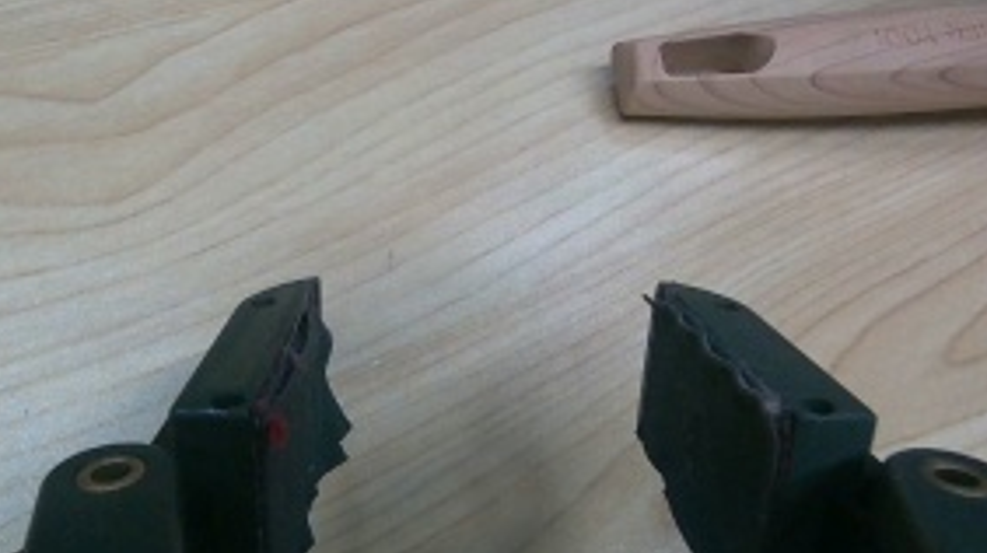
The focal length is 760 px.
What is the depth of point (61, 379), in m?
0.122
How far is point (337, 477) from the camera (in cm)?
11.9
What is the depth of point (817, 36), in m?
0.151
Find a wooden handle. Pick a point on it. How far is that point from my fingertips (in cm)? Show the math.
Where the fingertips would meet: at (484, 332), depth ≈ 11.2 cm
Wooden handle: at (971, 57), depth ≈ 15.4 cm
Forward = object depth - fingertip depth = 15.4 - 11.2 = 4.2 cm
Right of the fingertips ≈ 10.3 cm
Down from the fingertips ≈ -5.5 cm
Distance = √(forward² + right² + down²) = √(4.2² + 10.3² + (-5.5)²) = 12.4 cm
